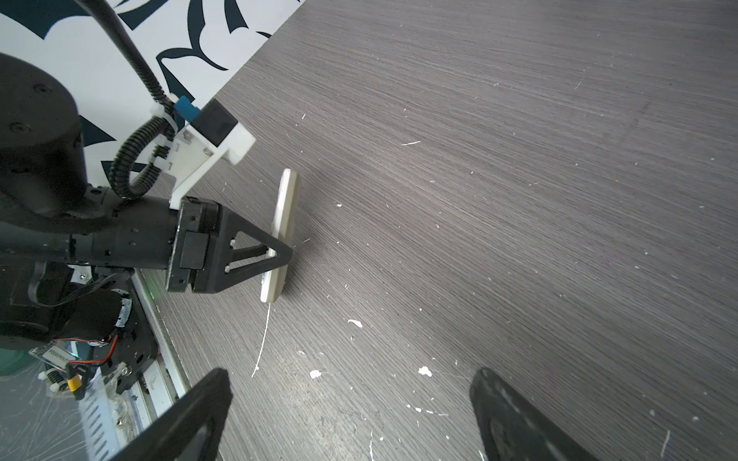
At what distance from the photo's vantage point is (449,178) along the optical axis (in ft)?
0.956

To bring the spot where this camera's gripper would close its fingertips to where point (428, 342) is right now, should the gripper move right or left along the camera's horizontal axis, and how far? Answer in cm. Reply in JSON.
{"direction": "right", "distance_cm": 7.0}

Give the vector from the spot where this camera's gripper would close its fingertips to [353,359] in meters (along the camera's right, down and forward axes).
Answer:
(0.002, 0.063, 0.155)

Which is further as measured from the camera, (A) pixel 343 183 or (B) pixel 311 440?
(A) pixel 343 183

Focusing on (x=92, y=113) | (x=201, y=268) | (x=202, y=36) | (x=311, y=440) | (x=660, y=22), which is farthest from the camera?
(x=202, y=36)

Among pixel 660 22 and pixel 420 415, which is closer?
pixel 420 415

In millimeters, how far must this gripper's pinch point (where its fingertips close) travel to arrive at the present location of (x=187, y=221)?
164

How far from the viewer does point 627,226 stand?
0.222 metres

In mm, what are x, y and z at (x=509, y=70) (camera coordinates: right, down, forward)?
(196, -190, 323)

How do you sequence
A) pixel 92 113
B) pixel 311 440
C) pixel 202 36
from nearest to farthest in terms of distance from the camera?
pixel 311 440 → pixel 92 113 → pixel 202 36

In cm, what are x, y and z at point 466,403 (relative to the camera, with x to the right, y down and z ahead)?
(9.2, 13.0, 20.9)

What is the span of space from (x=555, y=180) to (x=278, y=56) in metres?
0.512

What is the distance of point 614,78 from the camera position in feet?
0.907

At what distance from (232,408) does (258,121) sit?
1.296 ft

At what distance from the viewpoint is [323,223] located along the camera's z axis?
1.053ft

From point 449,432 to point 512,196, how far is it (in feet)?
0.686

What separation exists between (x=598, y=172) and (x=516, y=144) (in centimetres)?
7.5

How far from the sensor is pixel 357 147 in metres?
0.353

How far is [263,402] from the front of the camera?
10.25 inches

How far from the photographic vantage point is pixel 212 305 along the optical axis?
0.327 m

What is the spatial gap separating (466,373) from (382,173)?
217 mm

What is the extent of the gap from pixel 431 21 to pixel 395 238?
0.349m

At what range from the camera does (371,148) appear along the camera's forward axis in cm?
34.3

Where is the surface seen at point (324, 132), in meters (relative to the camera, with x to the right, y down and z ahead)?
(-0.043, -0.140, 0.385)

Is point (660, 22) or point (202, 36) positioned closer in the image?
point (660, 22)

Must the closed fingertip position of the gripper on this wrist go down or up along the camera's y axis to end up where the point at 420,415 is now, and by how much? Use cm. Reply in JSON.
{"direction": "down", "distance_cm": 9.2}

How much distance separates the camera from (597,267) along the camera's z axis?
21.7 cm
